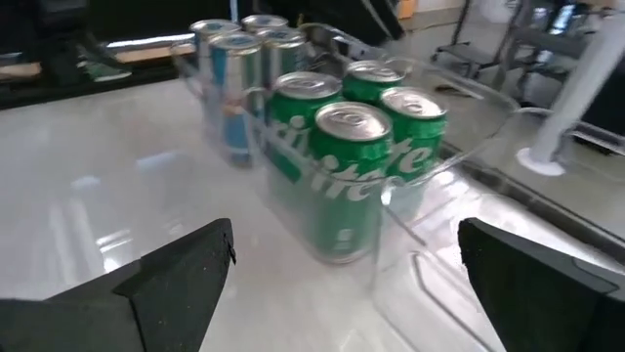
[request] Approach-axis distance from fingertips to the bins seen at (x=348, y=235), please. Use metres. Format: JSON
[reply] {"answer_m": 0.139}
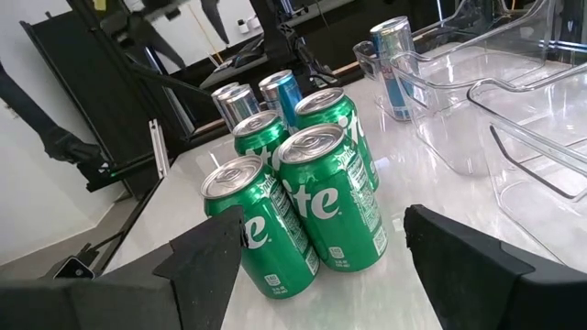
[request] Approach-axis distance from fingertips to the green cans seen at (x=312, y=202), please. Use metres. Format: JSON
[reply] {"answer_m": 0.100}
